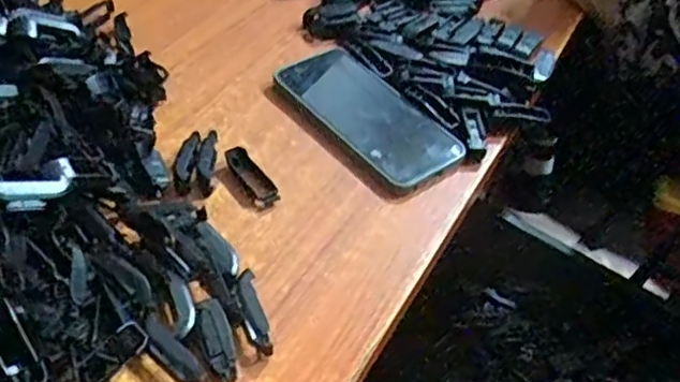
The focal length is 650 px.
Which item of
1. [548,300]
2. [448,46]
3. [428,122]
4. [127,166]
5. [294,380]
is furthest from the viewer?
[548,300]

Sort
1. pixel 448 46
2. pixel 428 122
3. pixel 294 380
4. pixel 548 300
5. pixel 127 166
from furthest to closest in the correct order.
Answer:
1. pixel 548 300
2. pixel 448 46
3. pixel 428 122
4. pixel 127 166
5. pixel 294 380

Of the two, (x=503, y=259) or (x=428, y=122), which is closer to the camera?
(x=428, y=122)

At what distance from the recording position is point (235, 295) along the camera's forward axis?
0.39m

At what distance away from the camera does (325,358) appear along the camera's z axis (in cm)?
38.6

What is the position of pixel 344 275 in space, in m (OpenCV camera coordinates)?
(0.003, 0.055, 0.428)

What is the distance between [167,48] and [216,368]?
336mm

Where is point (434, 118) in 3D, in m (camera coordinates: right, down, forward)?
(0.077, -0.059, 0.530)

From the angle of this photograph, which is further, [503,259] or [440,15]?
[503,259]

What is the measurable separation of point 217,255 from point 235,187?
7.5 centimetres

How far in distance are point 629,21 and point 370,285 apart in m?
0.42

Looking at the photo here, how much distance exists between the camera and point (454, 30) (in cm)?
61.9

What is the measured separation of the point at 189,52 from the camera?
1.944 ft

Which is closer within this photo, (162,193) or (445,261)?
(162,193)

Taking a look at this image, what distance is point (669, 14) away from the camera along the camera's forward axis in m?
0.62

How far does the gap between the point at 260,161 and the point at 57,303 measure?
18.8 centimetres

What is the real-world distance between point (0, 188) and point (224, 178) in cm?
15.9

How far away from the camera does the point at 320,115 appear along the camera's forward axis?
0.52 metres

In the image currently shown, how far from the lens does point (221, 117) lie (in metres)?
0.53

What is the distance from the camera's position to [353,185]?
1.599 ft

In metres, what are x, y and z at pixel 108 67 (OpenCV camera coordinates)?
(-0.184, -0.099, 0.518)

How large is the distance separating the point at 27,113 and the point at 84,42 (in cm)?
13.9

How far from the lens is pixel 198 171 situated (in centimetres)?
46.6
